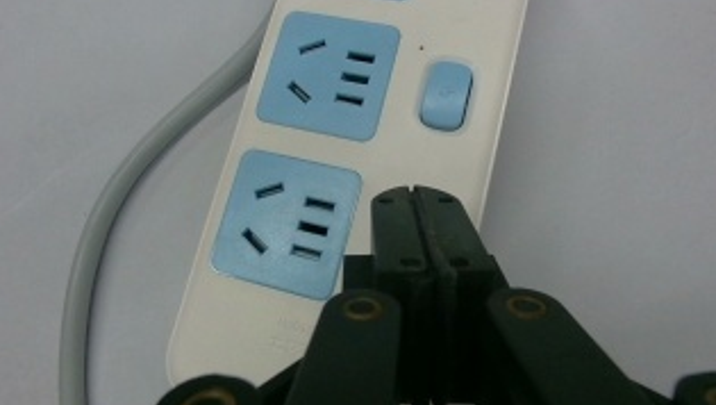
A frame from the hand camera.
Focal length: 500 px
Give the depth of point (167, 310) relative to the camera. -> 161 mm
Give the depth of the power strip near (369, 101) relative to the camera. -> 131 mm
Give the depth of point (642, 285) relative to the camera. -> 138 mm
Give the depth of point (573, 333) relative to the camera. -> 65 mm
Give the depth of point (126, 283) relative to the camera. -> 166 mm
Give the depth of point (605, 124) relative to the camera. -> 149 mm
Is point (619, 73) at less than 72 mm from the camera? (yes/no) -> no
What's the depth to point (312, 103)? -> 134 mm
